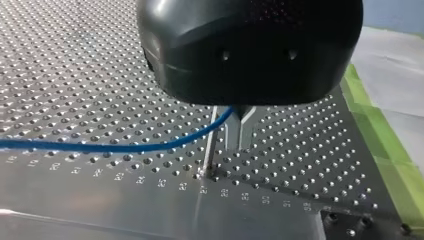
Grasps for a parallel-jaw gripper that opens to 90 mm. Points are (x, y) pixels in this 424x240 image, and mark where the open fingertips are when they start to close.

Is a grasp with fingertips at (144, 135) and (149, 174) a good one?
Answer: Yes

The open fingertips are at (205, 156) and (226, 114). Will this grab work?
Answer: No

